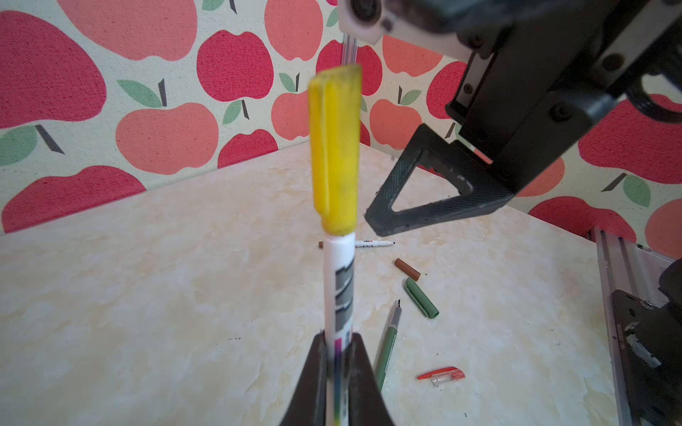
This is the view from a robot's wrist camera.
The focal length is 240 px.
A grasp on the yellow cap requires a jaw opening of about 12 millimeters.
Depth comparison of the dk-green pen and the yellow cap: the farther is the dk-green pen.
